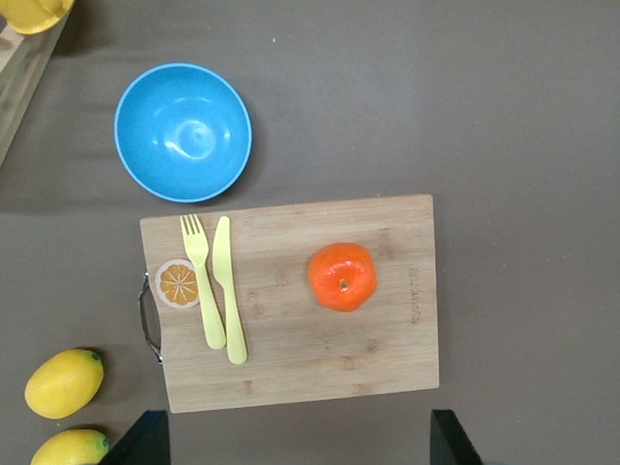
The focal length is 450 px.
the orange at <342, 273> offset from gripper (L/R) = right 2.3 centimetres
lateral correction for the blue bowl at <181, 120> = left
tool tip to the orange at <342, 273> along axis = 29.1 centimetres
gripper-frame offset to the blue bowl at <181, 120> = left 14.7 centimetres, up 17.4 centimetres, forward 32.2 centimetres
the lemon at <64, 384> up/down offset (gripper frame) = down 10.9 centimetres
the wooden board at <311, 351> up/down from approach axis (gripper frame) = down 8.6 centimetres
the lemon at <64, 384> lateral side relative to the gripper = left
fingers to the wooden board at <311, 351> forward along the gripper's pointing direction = 35.6 centimetres
